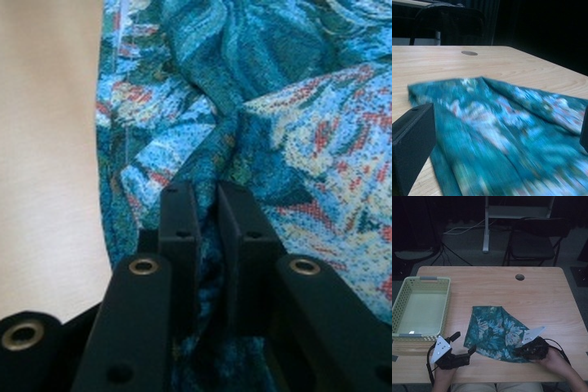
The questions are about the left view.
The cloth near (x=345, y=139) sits 11.8 centimetres from the camera.
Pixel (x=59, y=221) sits 17.0 centimetres from the camera.
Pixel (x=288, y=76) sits 14.2 centimetres from the camera.
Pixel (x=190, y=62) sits 14.2 centimetres from the camera.
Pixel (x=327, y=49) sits 15.0 centimetres from the camera.
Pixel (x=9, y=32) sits 21.6 centimetres from the camera.
